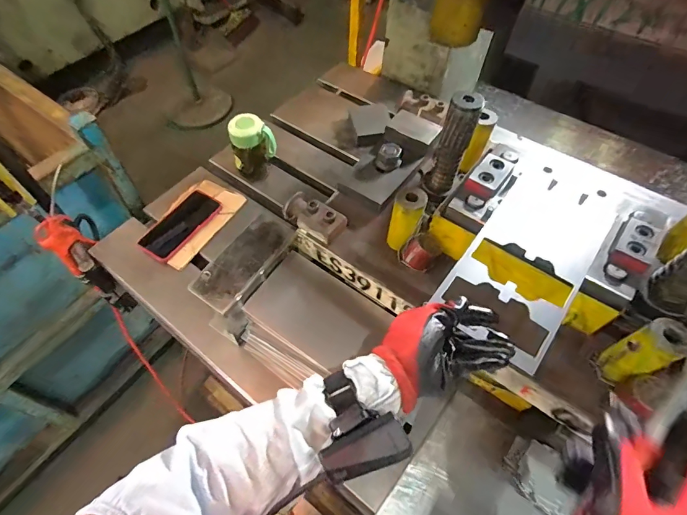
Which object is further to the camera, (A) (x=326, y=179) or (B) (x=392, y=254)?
(A) (x=326, y=179)

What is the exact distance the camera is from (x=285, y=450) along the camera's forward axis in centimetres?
33.2

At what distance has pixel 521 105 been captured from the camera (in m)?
1.332

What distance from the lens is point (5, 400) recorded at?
1.034 meters

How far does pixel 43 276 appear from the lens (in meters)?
0.984

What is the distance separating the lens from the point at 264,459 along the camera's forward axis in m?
0.319

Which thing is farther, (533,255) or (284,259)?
(284,259)

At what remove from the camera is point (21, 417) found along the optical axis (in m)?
1.141

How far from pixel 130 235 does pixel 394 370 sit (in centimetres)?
60.8

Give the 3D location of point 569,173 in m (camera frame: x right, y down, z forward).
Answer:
(0.305, -0.115, 0.562)

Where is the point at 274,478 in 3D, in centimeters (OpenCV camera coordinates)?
(-5.8, 18.1, 32.1)

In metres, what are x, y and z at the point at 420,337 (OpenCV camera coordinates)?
(0.071, 0.075, 0.375)

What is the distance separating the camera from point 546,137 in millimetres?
1255

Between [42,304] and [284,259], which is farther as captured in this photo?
[42,304]

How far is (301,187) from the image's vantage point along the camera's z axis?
838mm

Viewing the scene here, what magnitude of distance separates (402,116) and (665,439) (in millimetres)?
549

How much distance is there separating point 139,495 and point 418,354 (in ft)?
0.807

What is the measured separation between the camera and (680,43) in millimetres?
282

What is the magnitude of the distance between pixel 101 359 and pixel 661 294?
1.545 metres

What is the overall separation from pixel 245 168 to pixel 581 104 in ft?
5.620

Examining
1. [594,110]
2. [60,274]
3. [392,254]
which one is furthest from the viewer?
[594,110]

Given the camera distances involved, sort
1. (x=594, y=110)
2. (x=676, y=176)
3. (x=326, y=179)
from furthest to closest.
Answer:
(x=594, y=110), (x=676, y=176), (x=326, y=179)

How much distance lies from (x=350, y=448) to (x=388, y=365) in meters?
0.078
